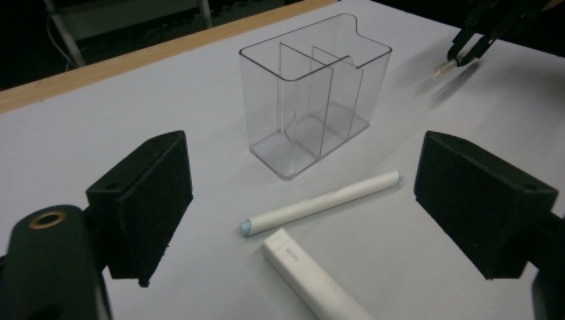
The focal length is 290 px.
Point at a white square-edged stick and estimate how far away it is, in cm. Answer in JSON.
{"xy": [313, 280], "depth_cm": 18.1}
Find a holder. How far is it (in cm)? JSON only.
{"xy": [313, 94], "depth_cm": 21.2}
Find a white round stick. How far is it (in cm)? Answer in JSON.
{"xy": [320, 203], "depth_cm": 23.5}
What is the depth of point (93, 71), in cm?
43.6
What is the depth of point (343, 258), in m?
0.213
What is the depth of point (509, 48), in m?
0.452
